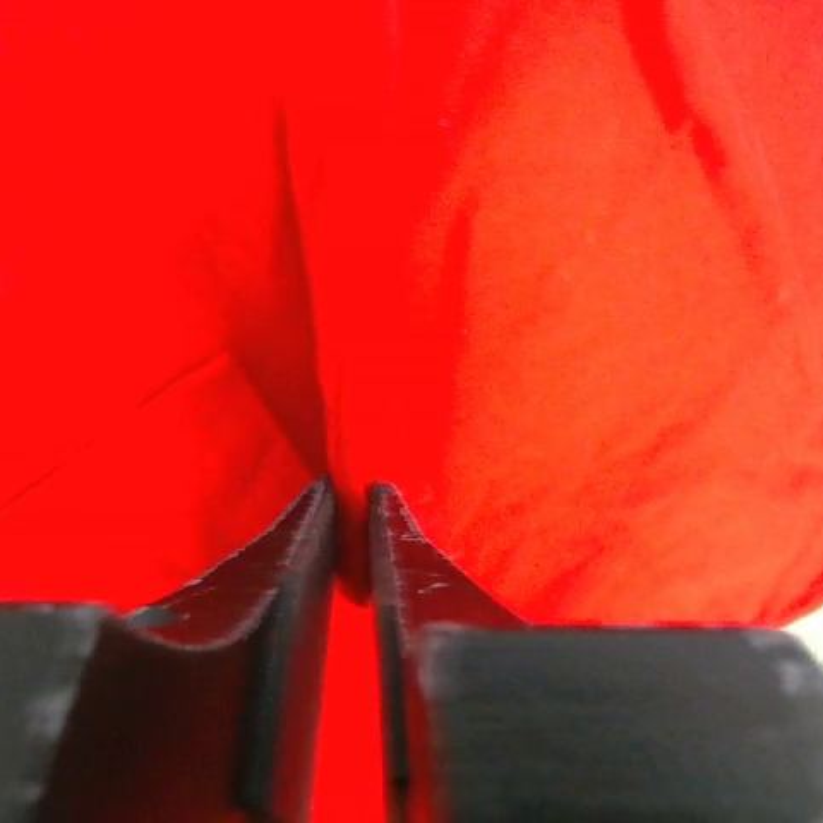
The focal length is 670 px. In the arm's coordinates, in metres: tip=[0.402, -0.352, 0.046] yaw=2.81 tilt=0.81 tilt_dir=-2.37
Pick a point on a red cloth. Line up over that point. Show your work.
Red cloth: pixel (571, 270)
Going straight down, the gripper lands at: (316, 470)
Gap right in the picture ~ 0.078 m
Gap up in the picture ~ 0.052 m
Picture right, in the arm's axes = (cos(yaw), sin(yaw)) = (cos(2.81), sin(2.81)) = (-0.946, 0.326)
Picture up, in the arm's axes = (-sin(yaw), cos(yaw)) = (-0.326, -0.946)
Move = gap right * picture right + gap up * picture up = 0.078 * (-0.946, 0.326) + 0.052 * (-0.326, -0.946) = (-0.091, -0.024) m
Goal = tip + move = (0.402, -0.352) + (-0.091, -0.024) = (0.311, -0.376) m
Distance to move = sqrt((-0.091)**2 + (-0.024)**2) = 0.094 m
Lined up before the move (within 0.02 m)? 0.094 >= 0.02, so no
